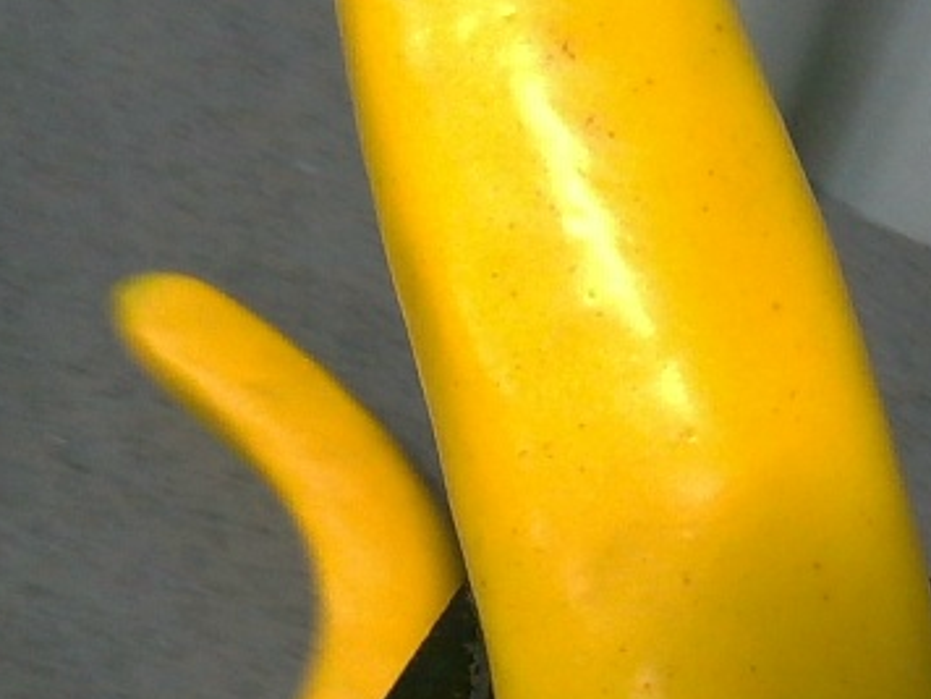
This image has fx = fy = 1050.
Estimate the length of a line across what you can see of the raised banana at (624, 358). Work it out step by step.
Physical size: about 3.4 cm
Edge pixels: (428, 396), (854, 314)
Apparent size = sqrt((854 - 428)^2 + (396 - 314)^2) = 434 px
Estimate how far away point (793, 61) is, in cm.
43.1
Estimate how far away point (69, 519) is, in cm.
30.7
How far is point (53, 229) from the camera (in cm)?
37.9
